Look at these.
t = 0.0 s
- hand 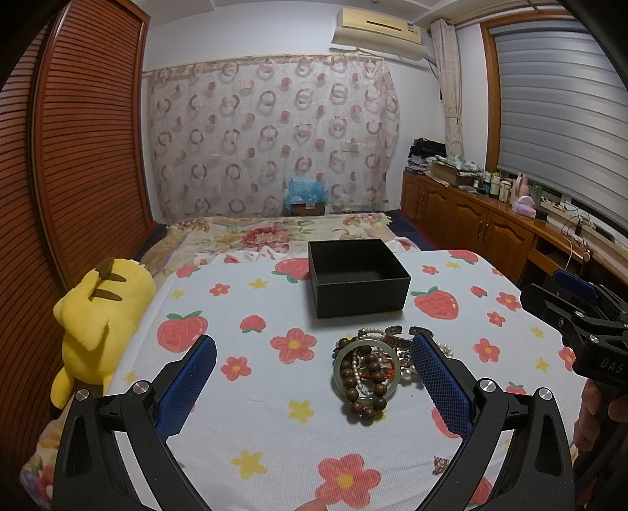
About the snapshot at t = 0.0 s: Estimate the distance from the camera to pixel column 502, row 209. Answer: 1.12m.
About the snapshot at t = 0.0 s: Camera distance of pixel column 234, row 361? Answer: 0.26m.
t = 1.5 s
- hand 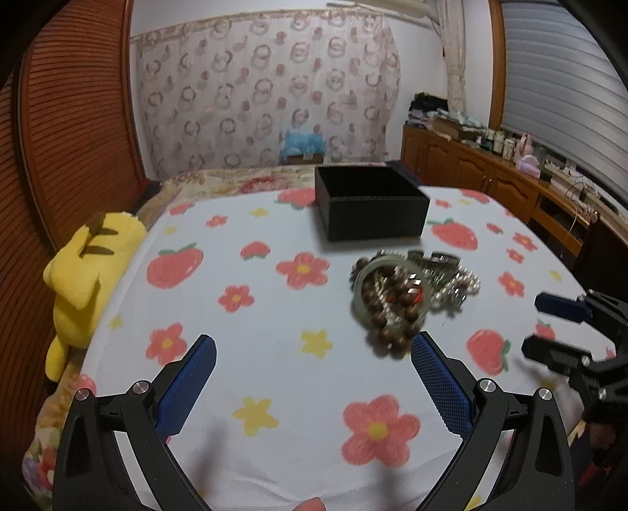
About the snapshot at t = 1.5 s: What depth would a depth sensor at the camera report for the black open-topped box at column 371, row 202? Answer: 0.26m.
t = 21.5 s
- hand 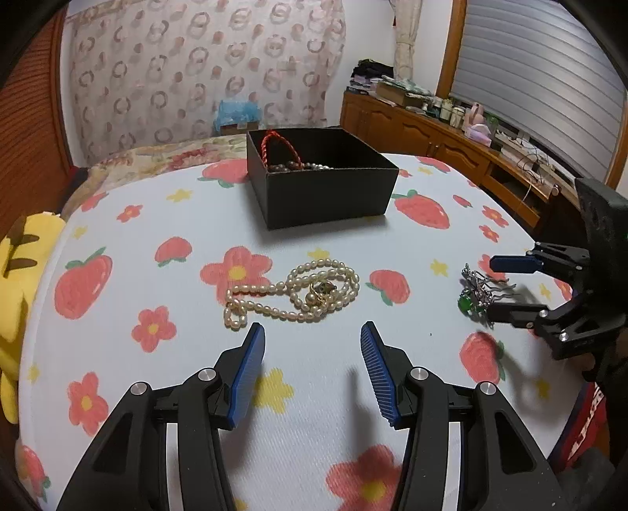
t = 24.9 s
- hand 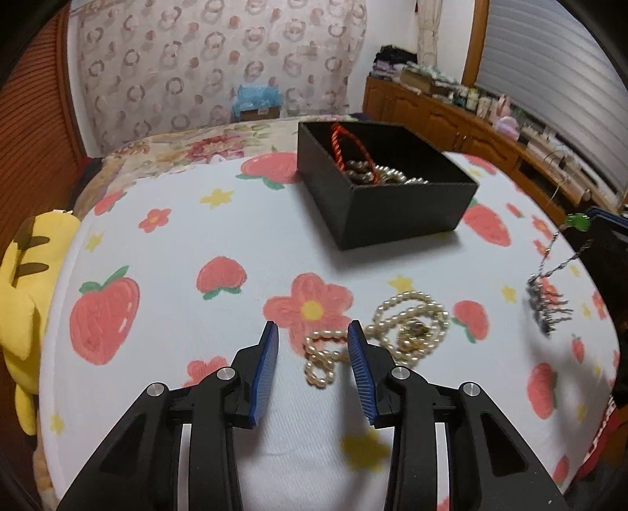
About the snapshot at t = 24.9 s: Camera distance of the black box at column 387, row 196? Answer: 0.15m.
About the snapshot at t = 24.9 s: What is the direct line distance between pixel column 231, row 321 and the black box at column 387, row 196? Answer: 0.12m.
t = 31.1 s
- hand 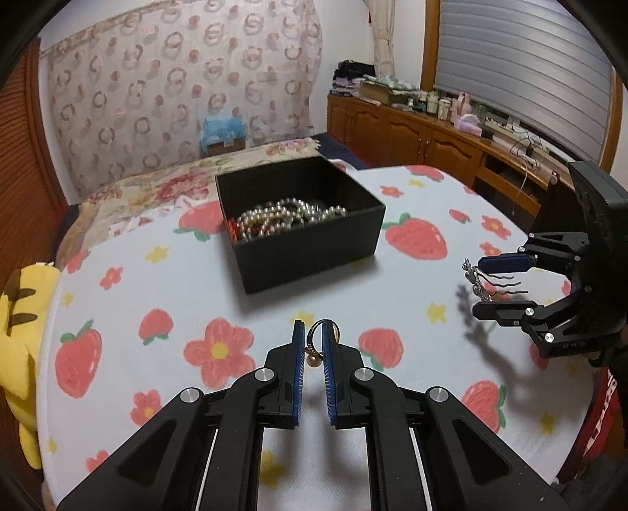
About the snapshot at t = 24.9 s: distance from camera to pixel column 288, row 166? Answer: 0.25m.
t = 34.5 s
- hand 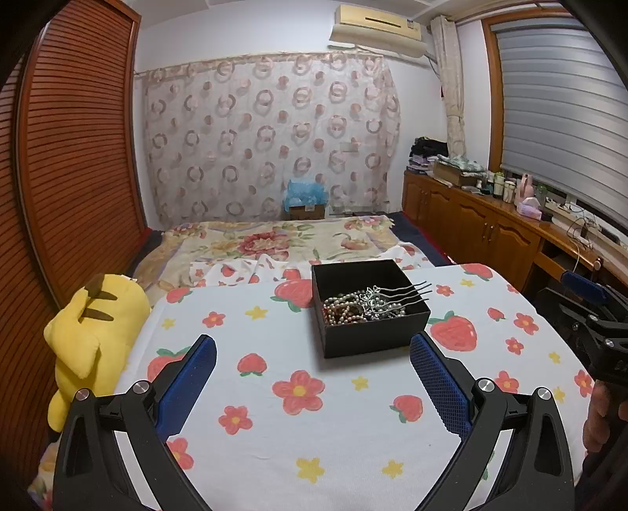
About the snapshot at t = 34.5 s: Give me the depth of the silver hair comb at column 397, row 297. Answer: 0.34m.
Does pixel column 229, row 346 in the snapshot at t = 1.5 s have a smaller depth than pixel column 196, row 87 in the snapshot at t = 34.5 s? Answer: Yes.
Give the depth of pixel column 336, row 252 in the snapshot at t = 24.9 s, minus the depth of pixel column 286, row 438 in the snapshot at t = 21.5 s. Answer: 0.07m.
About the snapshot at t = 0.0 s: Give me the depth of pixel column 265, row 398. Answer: 0.22m.
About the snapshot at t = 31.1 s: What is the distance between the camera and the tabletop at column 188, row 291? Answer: 0.20m.
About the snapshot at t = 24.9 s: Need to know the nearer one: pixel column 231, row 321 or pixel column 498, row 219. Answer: Pixel column 231, row 321.
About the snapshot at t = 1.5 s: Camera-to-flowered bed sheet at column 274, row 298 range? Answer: 0.22m.
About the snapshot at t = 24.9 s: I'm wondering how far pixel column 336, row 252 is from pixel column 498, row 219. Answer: 0.23m.
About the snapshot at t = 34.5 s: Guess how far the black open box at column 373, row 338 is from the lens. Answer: 0.26m.
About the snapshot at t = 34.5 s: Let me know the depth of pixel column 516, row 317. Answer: 0.30m.
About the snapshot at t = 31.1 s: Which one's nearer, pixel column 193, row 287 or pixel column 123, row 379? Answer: Pixel column 123, row 379.
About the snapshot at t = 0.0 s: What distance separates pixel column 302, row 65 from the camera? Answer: 1.55m.
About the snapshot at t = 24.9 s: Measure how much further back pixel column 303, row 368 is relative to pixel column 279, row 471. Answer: 0.04m.
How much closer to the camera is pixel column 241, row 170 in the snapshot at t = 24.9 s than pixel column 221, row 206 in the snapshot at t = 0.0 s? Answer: 1.82m.
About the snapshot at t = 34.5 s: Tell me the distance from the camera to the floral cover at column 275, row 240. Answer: 1.23m.
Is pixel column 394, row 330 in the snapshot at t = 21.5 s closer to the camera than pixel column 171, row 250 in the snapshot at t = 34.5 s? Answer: Yes.
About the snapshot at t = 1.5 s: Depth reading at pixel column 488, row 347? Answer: 0.17m.
